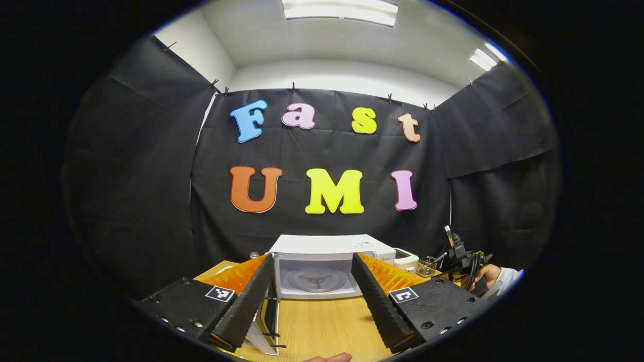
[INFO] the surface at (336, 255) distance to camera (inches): 17
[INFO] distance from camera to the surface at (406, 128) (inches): 42
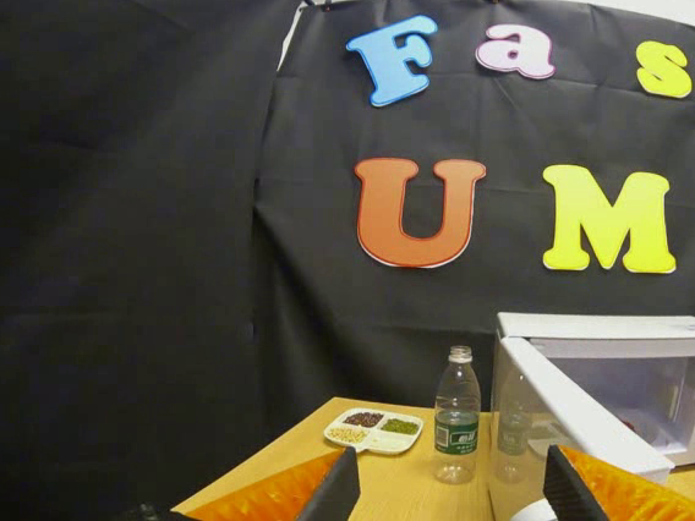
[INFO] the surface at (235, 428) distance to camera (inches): 31
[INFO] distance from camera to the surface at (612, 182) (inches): 30
